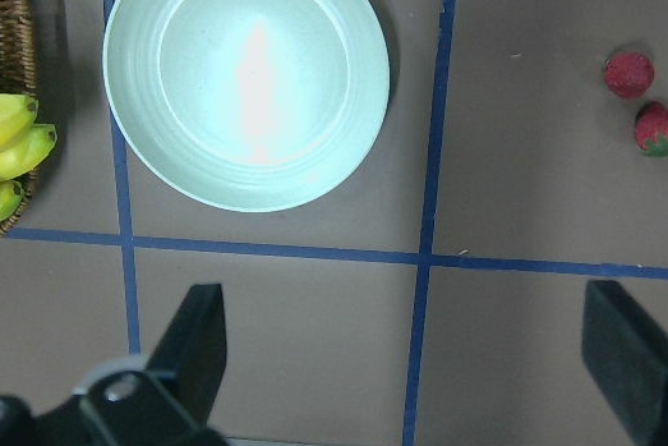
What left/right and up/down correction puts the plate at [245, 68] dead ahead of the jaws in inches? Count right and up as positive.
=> [-4, +2]
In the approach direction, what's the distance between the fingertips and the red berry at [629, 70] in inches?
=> 10
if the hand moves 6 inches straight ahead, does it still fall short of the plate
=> yes
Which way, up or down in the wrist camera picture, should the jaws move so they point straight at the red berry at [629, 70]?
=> up
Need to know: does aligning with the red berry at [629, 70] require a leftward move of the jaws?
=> no
